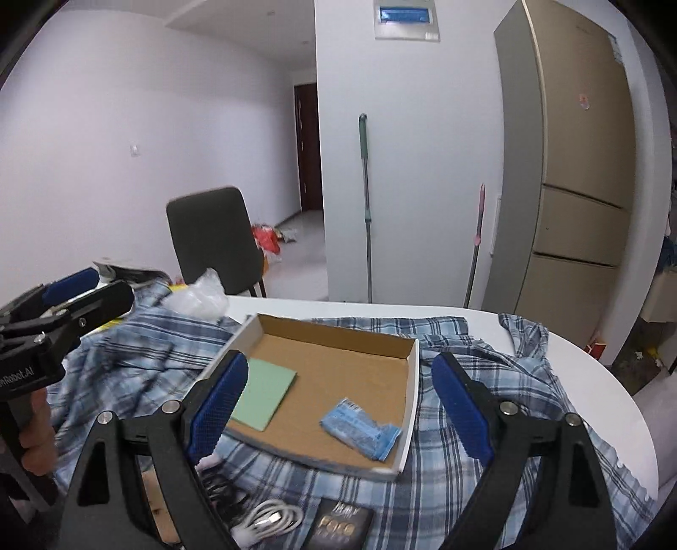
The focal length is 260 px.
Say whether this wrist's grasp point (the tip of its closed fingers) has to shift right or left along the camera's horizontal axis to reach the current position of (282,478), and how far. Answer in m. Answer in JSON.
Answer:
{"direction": "left", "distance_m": 0.056}

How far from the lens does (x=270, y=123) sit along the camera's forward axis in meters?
2.88

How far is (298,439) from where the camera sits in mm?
245

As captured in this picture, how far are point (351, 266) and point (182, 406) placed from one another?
145.4cm

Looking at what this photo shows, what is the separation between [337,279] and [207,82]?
7.244ft

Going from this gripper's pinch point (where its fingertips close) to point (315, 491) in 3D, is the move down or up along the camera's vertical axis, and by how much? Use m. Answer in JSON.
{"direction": "down", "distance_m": 0.166}

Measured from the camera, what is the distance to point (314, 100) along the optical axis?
3.30 metres

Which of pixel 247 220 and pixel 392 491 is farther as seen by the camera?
pixel 247 220

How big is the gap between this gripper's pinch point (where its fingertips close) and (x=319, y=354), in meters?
0.24

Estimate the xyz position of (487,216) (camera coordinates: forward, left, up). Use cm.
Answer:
(117.1, -78.7, 34.7)

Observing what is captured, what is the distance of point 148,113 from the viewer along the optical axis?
3.941 ft

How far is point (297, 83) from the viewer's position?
10.486ft

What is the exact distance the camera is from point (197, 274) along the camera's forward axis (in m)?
1.06

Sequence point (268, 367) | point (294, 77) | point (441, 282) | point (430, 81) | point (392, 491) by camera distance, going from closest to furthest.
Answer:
point (392, 491) → point (268, 367) → point (430, 81) → point (441, 282) → point (294, 77)

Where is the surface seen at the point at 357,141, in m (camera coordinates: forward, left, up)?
(1.179, -0.102, 0.717)

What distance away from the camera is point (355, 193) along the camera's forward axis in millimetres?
1310

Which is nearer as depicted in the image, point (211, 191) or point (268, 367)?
point (268, 367)

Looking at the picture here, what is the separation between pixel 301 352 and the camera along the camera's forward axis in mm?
366

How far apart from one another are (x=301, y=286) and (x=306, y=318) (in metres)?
1.71

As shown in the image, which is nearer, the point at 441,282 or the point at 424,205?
the point at 424,205

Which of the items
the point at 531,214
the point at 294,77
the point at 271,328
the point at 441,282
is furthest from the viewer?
the point at 294,77

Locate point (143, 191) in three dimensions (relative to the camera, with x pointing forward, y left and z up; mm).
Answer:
(1387, 1374, 644)

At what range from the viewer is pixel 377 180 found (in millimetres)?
1249

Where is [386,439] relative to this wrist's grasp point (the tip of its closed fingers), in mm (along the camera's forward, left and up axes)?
(90, -47, -118)

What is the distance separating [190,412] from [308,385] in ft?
0.87

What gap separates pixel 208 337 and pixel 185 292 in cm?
12.5

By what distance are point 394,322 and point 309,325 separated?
0.15 m
